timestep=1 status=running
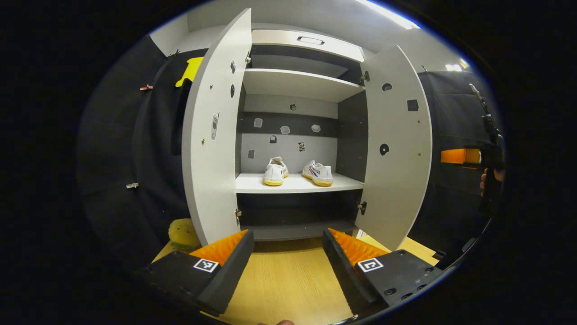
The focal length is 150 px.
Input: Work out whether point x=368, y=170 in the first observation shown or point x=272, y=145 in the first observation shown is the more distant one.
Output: Point x=272, y=145 in the first observation shown
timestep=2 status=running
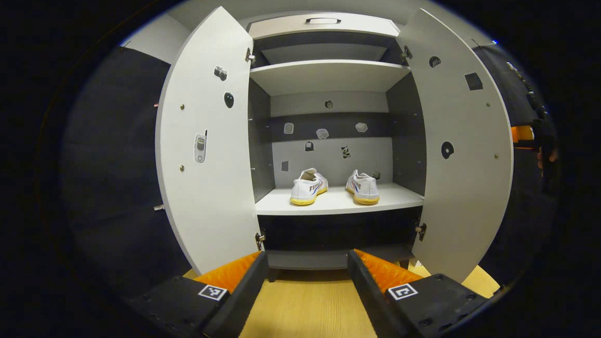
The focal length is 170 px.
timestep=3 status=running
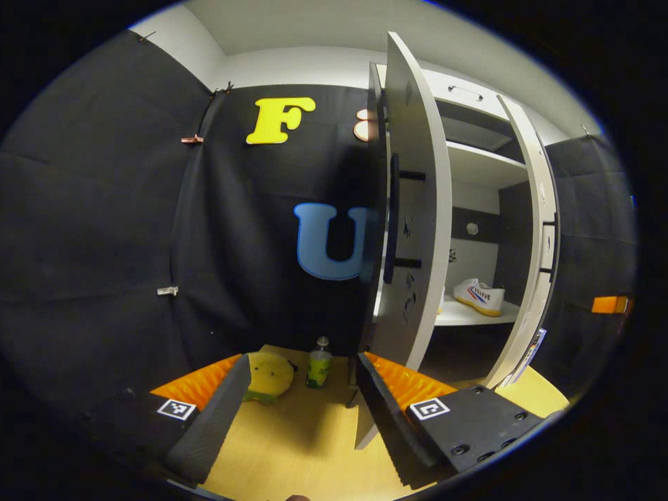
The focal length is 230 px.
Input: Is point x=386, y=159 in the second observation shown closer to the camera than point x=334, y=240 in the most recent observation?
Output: Yes
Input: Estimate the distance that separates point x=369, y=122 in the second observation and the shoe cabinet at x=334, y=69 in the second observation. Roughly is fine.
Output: 293 mm
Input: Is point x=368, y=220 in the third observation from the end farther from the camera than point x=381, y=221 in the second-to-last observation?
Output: No
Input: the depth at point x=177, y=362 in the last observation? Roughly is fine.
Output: 667 mm
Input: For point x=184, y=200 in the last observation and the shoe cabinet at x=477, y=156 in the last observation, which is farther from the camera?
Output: Point x=184, y=200 in the last observation
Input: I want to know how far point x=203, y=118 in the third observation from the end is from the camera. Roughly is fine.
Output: 170 mm
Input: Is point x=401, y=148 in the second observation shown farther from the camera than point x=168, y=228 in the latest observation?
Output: No
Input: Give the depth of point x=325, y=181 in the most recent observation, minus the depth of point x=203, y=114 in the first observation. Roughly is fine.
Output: 631 mm
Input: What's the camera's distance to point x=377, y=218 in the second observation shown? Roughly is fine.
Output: 605 mm
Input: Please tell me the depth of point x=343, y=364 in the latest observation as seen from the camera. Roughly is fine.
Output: 686 mm
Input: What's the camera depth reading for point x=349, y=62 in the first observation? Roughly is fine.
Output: 452 mm
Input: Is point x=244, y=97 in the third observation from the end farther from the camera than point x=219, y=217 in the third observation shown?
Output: No
